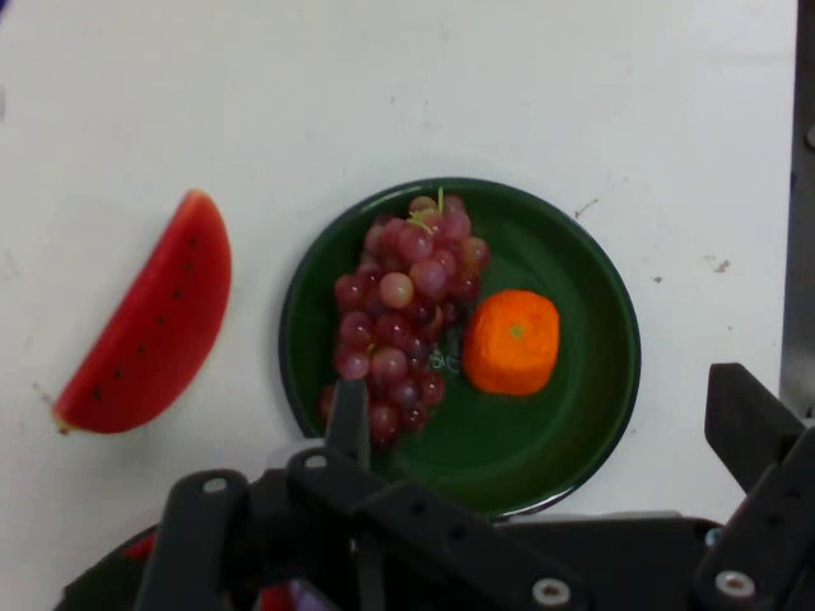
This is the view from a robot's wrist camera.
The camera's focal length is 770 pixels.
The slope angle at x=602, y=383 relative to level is 51°.
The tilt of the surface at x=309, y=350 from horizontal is 45°.
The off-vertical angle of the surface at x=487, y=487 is 53°.
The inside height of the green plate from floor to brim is 33 millimeters.
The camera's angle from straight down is 20°.
